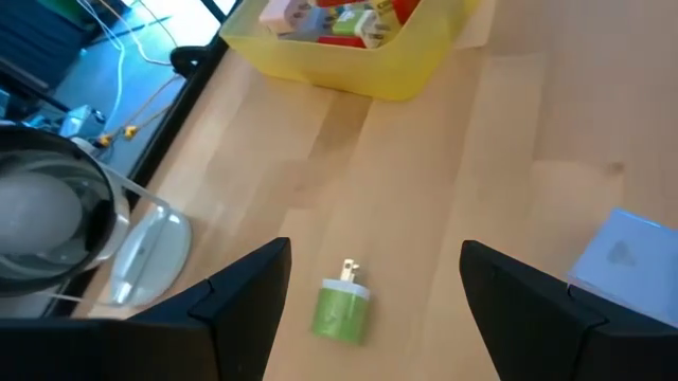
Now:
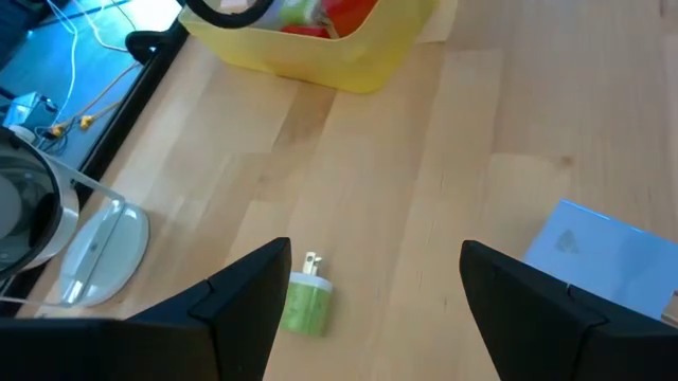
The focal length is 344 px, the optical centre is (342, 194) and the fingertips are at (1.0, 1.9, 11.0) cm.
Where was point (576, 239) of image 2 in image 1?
[629, 251]
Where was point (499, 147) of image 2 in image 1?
[542, 154]
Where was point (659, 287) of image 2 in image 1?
out of view
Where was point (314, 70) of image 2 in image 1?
[349, 79]
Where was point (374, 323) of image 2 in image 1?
[413, 332]
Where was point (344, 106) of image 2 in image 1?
[380, 114]
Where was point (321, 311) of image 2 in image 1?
[359, 318]
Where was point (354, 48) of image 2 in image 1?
[389, 57]
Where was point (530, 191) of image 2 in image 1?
[577, 199]
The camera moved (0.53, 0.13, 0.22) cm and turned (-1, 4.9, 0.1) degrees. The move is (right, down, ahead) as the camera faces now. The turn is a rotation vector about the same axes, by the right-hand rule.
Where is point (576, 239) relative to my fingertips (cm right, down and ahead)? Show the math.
Match in image 1: (629, 251)
Lens distortion: small
Without the rotation = (629, 251) rotated by (1, -4.9, -0.1) degrees = (582, 241)
Parallax in x = 582 - 576 = 6 px, too small to triangulate
Depth ≈ 17.1 cm
Right of the camera ≈ 11.8 cm
Down from the camera ≈ 2.3 cm
From the fingertips = (right, down, depth) - fingertips = (11.8, 2.3, 17.1) - (1.0, 1.9, 11.0) = (10.8, 0.4, 6.1) cm
If I closed now, would that point be between the fingertips? no
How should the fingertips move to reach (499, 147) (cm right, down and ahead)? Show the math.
Match in image 1: (542, 154)
Lens distortion: small
Without the rotation = (542, 154) rotated by (1, -4.9, -0.1) degrees = (505, 149)
Parallax in x = 505 - 499 = 6 px, too small to triangulate
Depth ≈ 23.9 cm
Right of the camera = (x - centre x) * depth / focal length = (499 - 342) * 23.9 / 344 = 10.9 cm
Down from the camera = (y - centre y) * depth / focal length = (147 - 194) * 23.9 / 344 = -3.3 cm
From the fingertips = (right, down, depth) - fingertips = (10.9, -3.3, 23.9) - (1.0, 1.9, 11.0) = (9.9, -5.2, 12.9) cm
If I closed now, would that point be between the fingertips? no
